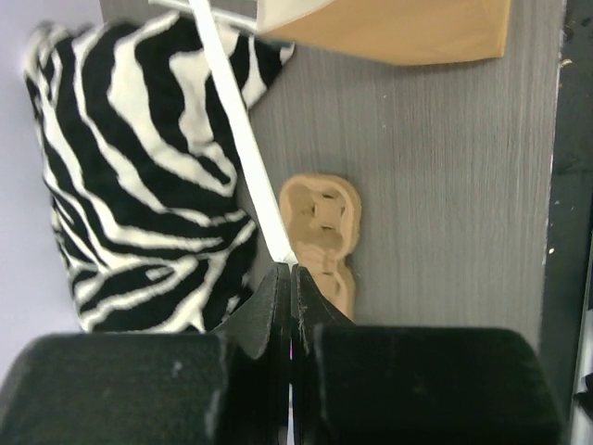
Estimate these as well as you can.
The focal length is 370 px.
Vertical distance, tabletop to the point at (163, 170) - 138 millimeters
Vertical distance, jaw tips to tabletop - 335 millimeters
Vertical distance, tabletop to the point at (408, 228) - 0 millimeters
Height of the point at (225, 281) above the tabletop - 77 millimeters
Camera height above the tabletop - 452 millimeters
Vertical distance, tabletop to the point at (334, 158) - 0 millimeters
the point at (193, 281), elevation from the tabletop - 121 millimeters
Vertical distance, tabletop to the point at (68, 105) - 169 millimeters
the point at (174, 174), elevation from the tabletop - 128 millimeters
